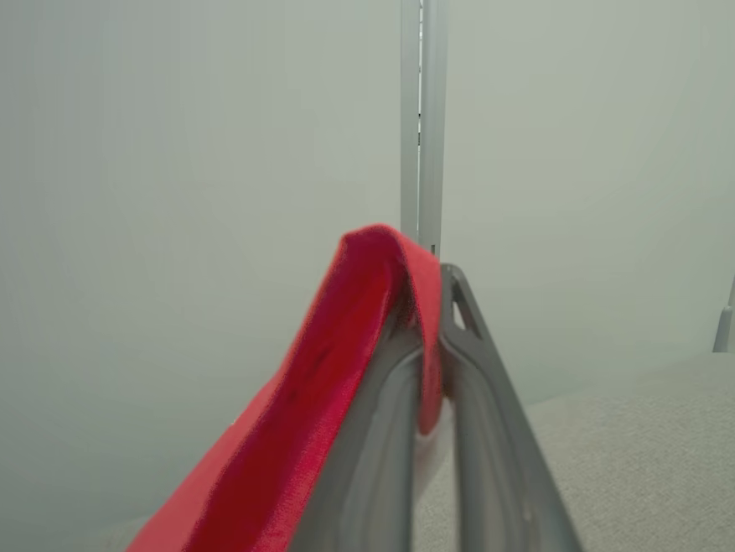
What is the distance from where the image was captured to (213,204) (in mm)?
559

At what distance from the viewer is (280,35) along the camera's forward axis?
1.714ft

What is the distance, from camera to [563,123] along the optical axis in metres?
0.70

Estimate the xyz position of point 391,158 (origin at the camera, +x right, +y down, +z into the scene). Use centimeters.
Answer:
(3.9, -18.0, 62.0)

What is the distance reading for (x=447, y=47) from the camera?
23.45 inches

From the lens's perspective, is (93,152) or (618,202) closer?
(93,152)

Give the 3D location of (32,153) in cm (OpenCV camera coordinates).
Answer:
(-37.1, -13.7, 48.4)

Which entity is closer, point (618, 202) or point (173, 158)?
point (173, 158)

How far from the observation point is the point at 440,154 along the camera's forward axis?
64.0cm

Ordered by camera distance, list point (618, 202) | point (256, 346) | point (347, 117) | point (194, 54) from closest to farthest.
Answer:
1. point (194, 54)
2. point (347, 117)
3. point (256, 346)
4. point (618, 202)

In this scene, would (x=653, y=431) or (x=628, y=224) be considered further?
(x=628, y=224)

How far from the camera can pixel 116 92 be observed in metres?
0.49

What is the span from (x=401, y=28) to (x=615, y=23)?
43.7 cm

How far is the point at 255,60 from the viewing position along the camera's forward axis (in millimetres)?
522

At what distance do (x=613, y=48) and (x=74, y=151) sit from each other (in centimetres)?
86.4

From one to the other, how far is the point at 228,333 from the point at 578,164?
2.250 ft

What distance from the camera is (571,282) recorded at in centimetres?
81.8

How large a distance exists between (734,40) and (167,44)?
112.3 centimetres

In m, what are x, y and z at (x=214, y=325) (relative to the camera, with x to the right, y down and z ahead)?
(-0.209, 0.067, 0.606)

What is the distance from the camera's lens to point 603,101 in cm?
71.5

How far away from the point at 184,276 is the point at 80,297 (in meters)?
0.12

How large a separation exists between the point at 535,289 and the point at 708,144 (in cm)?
56.5

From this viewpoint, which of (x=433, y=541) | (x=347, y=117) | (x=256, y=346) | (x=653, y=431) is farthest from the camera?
(x=256, y=346)
